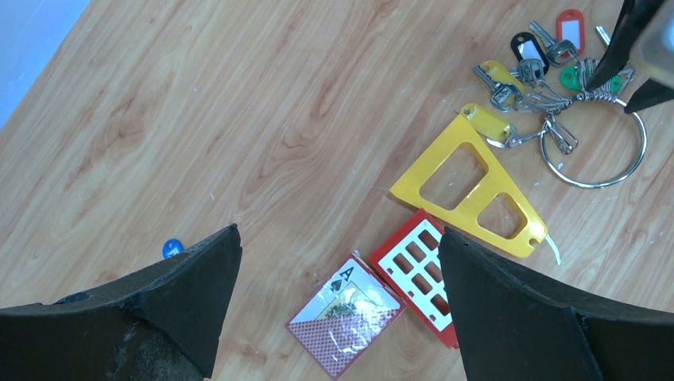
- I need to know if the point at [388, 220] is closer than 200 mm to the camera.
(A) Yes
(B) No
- (B) No
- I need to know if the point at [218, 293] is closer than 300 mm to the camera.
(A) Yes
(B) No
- (A) Yes
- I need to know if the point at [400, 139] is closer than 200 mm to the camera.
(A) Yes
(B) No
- (B) No
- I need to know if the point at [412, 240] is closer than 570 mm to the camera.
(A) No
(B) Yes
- (B) Yes
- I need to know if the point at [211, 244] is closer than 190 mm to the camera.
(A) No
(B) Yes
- (B) Yes
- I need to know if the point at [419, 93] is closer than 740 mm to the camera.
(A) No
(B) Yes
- (B) Yes
